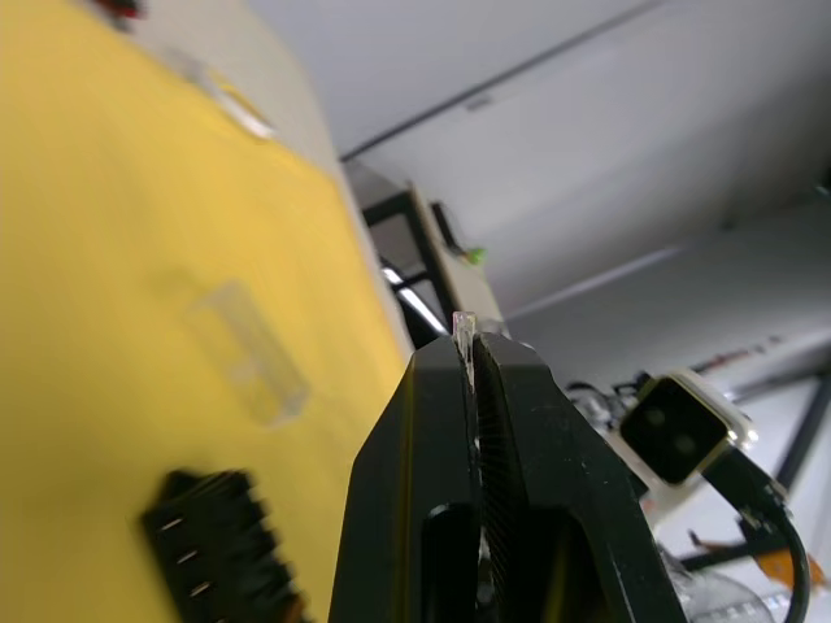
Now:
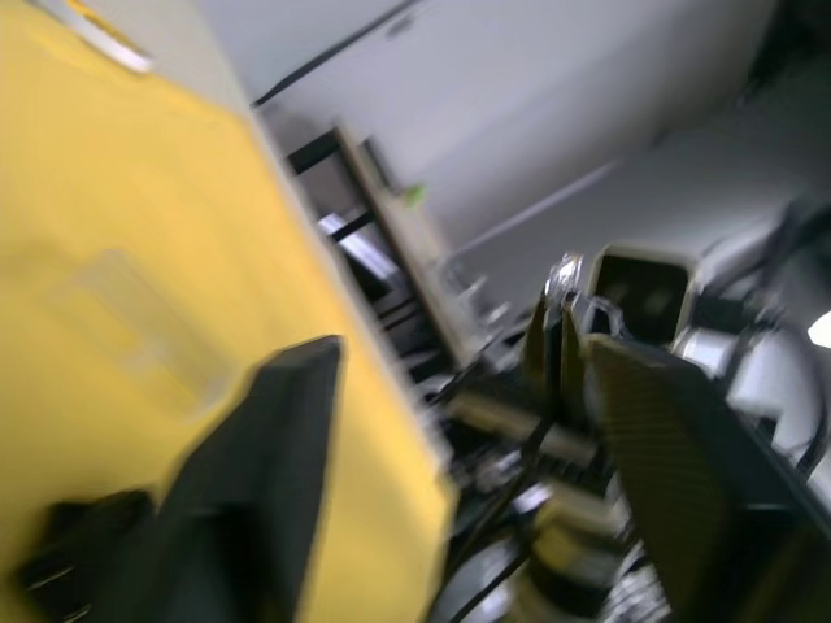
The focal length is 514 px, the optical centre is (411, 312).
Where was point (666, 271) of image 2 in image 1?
moved
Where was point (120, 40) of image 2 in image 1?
[249, 111]
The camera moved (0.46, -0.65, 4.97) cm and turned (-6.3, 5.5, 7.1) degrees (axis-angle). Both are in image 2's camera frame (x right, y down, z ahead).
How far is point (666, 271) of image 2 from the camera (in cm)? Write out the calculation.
In image 1: it moved, so can't triangulate
Depth by eye ≈ 20.2 cm
